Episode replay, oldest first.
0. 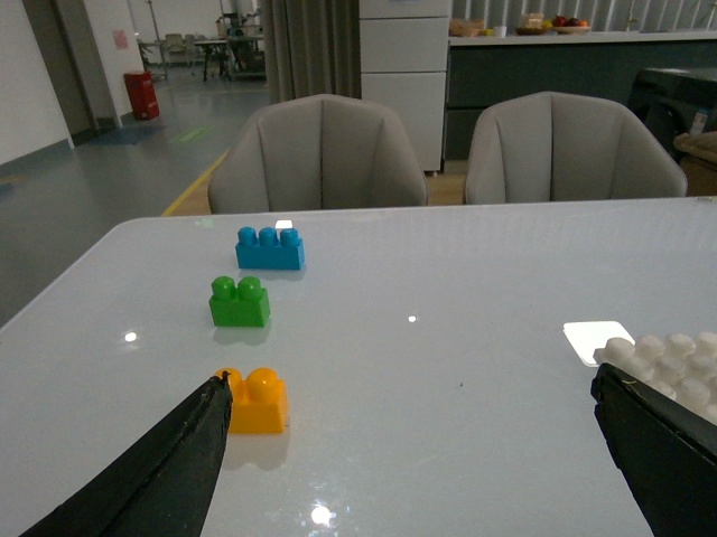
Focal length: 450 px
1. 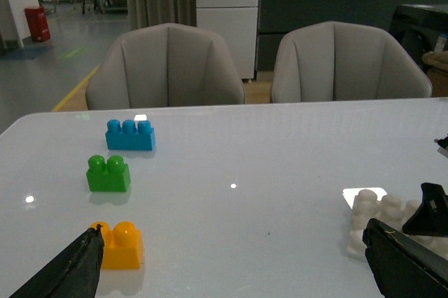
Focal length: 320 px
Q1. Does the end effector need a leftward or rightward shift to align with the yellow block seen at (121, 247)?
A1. left

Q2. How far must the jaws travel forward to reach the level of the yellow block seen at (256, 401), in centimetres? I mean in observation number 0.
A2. 20.0 cm

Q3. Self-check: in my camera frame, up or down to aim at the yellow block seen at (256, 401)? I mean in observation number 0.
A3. down

